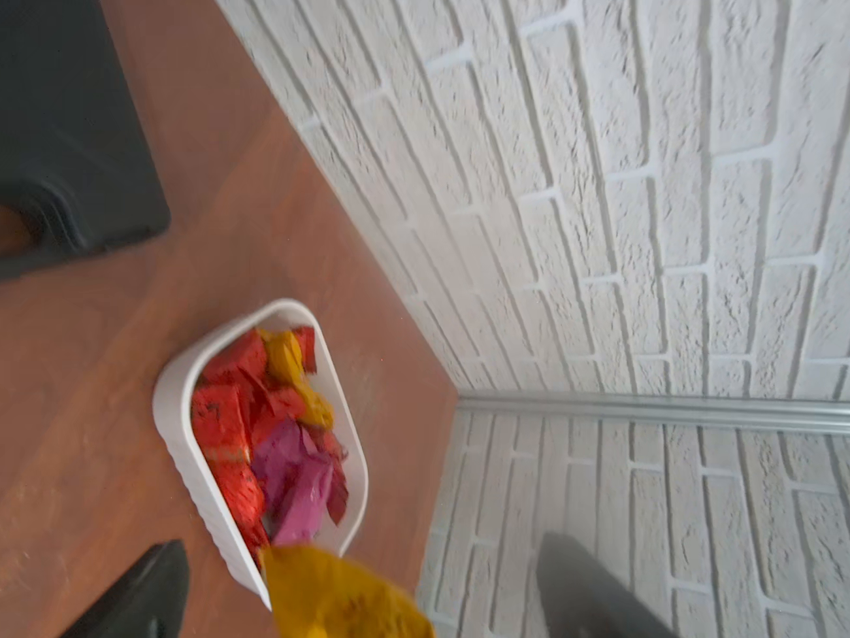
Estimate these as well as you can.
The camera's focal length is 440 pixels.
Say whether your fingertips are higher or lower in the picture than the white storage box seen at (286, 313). lower
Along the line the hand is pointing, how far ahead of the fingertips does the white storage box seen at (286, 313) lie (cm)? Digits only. 31.2
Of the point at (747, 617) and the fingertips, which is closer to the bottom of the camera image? the point at (747, 617)
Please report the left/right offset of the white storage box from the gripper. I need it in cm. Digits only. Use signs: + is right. -7.6
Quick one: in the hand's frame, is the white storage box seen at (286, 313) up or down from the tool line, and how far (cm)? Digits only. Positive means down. 11.0
